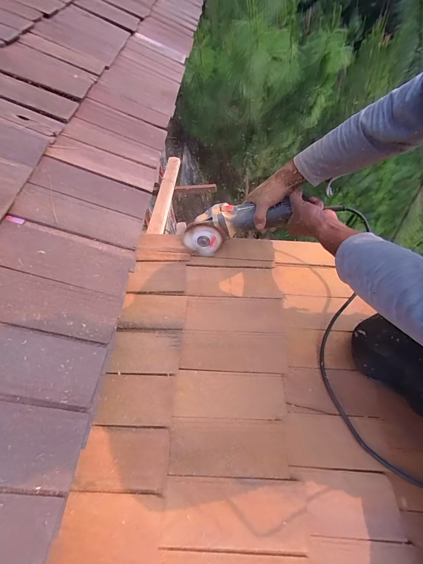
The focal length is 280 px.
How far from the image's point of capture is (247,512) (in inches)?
15.38

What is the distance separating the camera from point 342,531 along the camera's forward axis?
38.5cm

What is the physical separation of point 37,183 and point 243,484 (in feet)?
1.949

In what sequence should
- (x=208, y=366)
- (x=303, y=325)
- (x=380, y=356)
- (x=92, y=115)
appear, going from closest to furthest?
(x=380, y=356), (x=208, y=366), (x=303, y=325), (x=92, y=115)

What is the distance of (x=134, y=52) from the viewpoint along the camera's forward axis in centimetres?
88.8

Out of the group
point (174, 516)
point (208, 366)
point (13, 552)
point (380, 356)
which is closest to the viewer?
point (13, 552)

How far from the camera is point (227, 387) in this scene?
0.500 m

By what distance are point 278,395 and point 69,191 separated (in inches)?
20.81

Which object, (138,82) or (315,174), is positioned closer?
(315,174)

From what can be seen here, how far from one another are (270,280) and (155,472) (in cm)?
42.2

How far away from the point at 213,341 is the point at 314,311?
0.752ft

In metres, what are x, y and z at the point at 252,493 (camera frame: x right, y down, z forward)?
(0.061, 0.309, 0.402)

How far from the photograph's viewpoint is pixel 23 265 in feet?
1.296

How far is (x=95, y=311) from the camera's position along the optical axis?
40.3cm

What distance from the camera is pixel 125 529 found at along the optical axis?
373mm

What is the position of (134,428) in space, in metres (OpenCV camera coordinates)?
(-0.125, 0.238, 0.447)

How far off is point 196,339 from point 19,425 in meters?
0.304

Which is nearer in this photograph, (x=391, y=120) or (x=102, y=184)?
(x=391, y=120)

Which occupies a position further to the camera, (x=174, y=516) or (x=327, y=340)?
(x=327, y=340)

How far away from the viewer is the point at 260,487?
406 mm

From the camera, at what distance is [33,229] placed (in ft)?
1.418

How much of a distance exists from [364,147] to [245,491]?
573 millimetres

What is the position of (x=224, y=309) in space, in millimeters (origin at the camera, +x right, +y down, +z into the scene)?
(28, 58, 585)
